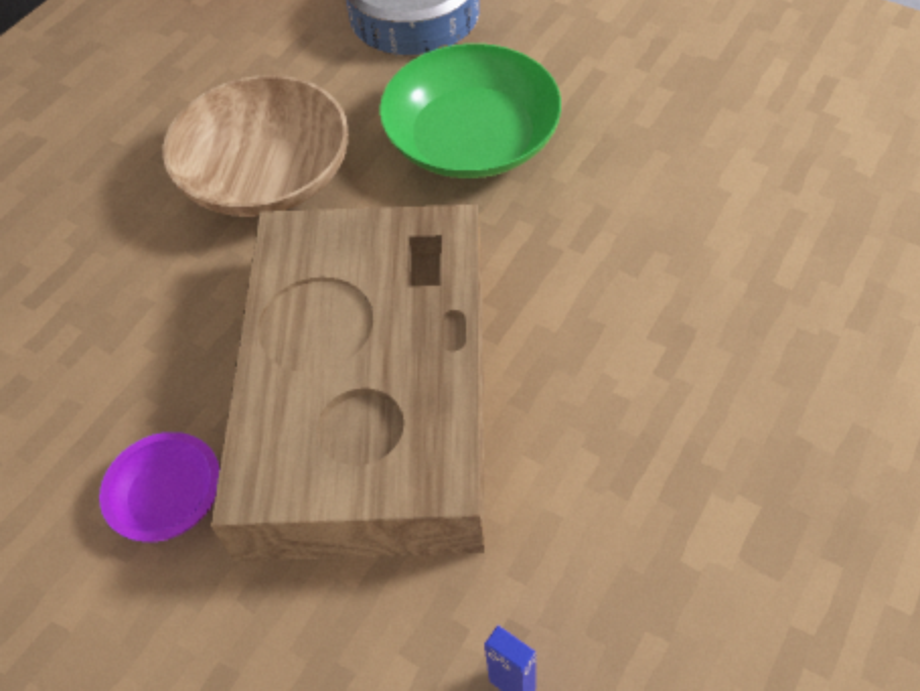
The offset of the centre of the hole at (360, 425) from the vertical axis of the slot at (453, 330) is 0.06 m.
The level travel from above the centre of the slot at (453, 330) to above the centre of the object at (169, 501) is 0.15 m.
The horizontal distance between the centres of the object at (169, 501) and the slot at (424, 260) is 0.16 m.
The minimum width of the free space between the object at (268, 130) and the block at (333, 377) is 0.01 m.
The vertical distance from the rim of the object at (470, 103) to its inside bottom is 0.02 m.
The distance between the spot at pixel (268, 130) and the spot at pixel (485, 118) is 0.13 m.
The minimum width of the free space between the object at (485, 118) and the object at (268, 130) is 0.02 m.
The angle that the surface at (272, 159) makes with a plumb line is 90 degrees.
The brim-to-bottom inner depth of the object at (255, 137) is 0.03 m.
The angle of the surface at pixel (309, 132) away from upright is 56 degrees.
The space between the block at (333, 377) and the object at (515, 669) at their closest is 0.05 m.
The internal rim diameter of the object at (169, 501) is 0.05 m.
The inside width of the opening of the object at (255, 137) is 0.10 m.
